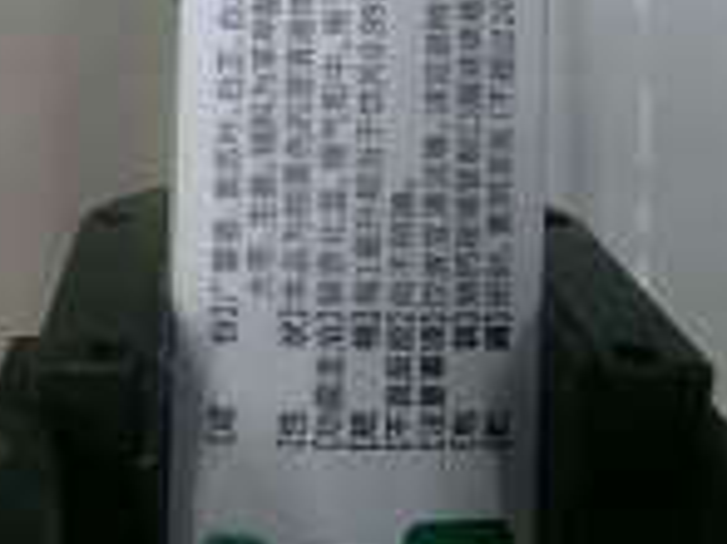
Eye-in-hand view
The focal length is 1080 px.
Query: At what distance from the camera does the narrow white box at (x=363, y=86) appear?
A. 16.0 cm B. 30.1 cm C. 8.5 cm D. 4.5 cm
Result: C
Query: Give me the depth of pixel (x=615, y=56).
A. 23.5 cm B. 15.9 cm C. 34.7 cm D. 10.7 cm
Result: A
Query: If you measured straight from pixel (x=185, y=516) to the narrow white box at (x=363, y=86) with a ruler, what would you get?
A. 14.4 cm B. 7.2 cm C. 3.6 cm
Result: C
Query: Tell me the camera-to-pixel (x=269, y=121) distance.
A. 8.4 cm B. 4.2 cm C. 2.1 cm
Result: A
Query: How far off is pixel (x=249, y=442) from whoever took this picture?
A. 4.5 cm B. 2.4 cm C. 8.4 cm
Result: C
